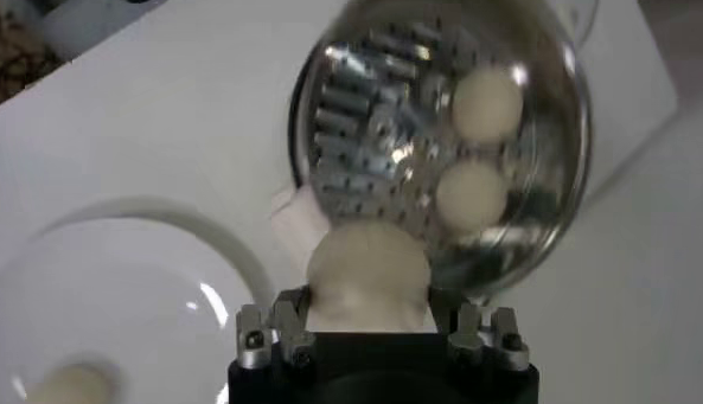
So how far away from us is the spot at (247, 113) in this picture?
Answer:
about 19.5 in
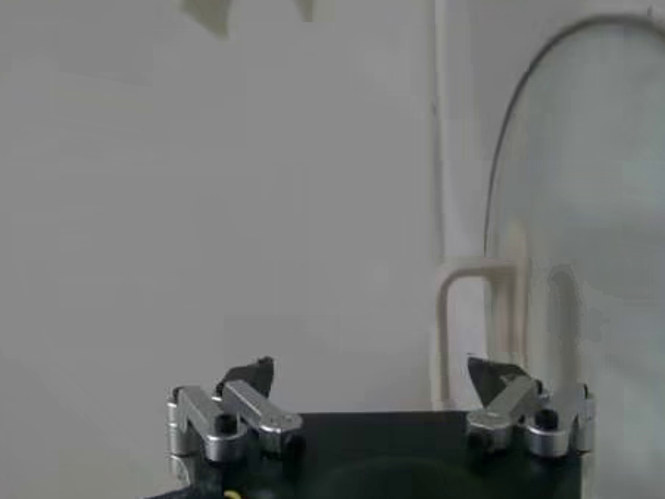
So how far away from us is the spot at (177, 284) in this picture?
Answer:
about 24.5 in
